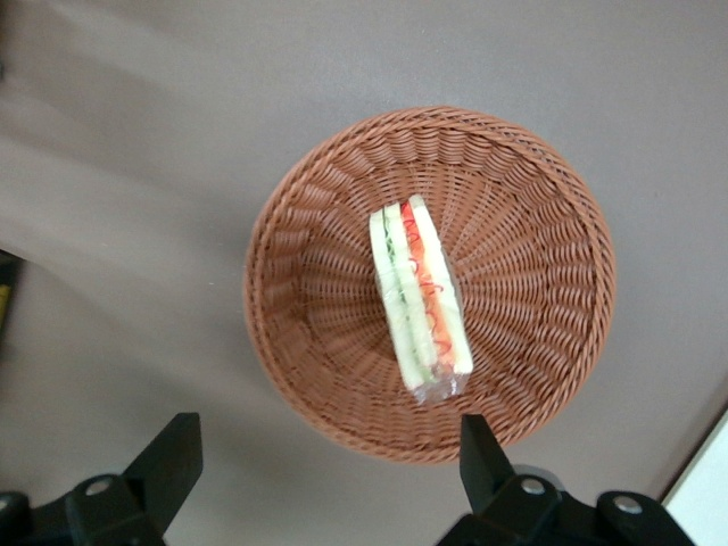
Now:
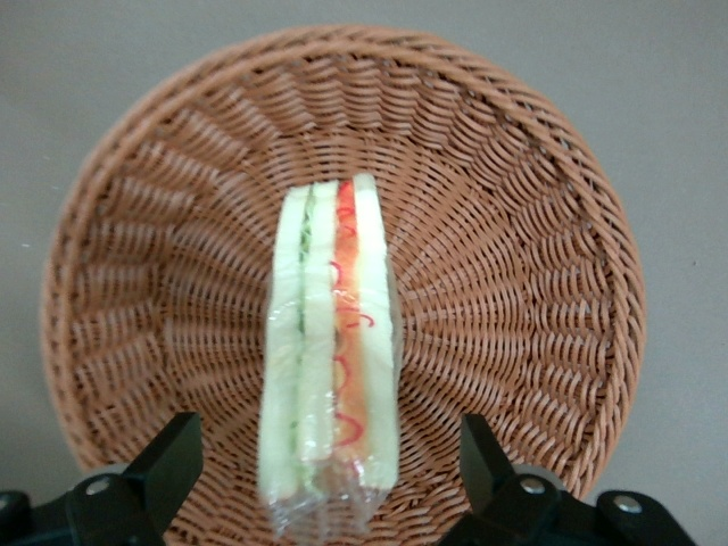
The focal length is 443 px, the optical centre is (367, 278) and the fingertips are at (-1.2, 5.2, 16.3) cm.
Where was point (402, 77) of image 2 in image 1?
[427, 134]
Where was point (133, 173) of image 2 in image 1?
[279, 229]
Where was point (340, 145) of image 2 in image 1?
[394, 176]
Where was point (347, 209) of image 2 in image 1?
[410, 221]
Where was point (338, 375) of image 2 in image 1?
[431, 321]
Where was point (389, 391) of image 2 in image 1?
[460, 324]
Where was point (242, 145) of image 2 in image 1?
[333, 192]
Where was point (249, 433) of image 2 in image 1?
[374, 370]
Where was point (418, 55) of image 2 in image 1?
[435, 121]
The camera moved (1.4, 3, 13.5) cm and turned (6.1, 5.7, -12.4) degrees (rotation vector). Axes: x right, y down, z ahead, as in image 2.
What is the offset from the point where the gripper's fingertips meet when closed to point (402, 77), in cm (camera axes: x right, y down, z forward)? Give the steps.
In image 1: (427, 134)
Lens distortion: small
With the camera's turn undone = (427, 134) rotated by (-6.1, -5.7, 12.4) degrees = (405, 196)
Disparity in y = 196 - 77 = 119 px
Pixels from centre = 196 - 278 = -82 px
Depth = (focal length * move down - pixels from centre * move ahead) / disparity = (443 * 3 - (-82) * 13.5) / 119 = (1329 - (-1107)) / 119 = 2436 / 119 = 20.5 cm
Right of the camera = (x - centre x) * depth / focal length = (402 - 367) * 20.5 / 443 = 1.6 cm
Down from the camera = (y - centre y) * depth / focal length = (77 - 278) * 20.5 / 443 = -9.3 cm
From the fingertips = (right, down, depth) - fingertips = (1.6, -9.3, 20.5) - (-1.2, 5.2, 16.3) = (2.8, -14.5, 4.2) cm
Between the fingers? no
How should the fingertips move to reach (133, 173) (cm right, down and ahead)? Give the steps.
In image 1: (279, 229)
Lens distortion: small
With the camera's turn undone = (279, 229) rotated by (-6.1, -5.7, 12.4) degrees = (241, 253)
Disparity in x = 241 - 133 = 108 px
Pixels from centre = 241 - 367 = -126 px
Depth = (focal length * move right - pixels from centre * move ahead) / disparity = (443 * 1.4 - (-126) * 13.5) / 108 = (620.2 - (-1701)) / 108 = 2321.2 / 108 = 21.5 cm
Right of the camera = (x - centre x) * depth / focal length = (133 - 367) * 21.5 / 443 = -11.4 cm
Down from the camera = (y - centre y) * depth / focal length = (173 - 278) * 21.5 / 443 = -5.1 cm
From the fingertips = (right, down, depth) - fingertips = (-11.4, -5.1, 21.5) - (-1.2, 5.2, 16.3) = (-10.2, -10.3, 5.2) cm
Between the fingers? no
